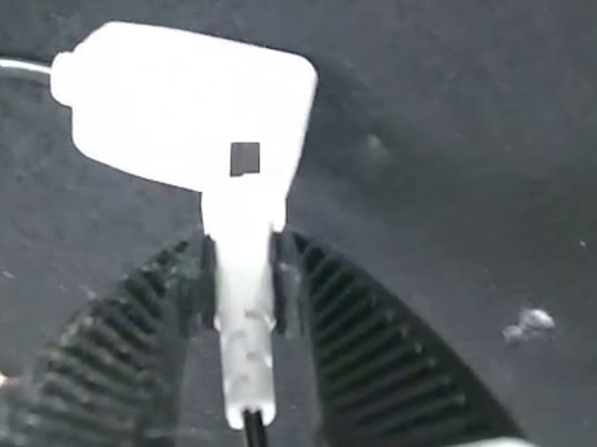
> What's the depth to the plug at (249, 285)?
121 millimeters
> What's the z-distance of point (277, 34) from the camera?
154 millimeters
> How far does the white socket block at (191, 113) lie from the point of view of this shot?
143 millimeters
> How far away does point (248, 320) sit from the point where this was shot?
118 millimeters
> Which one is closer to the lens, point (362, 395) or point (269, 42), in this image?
Point (362, 395)
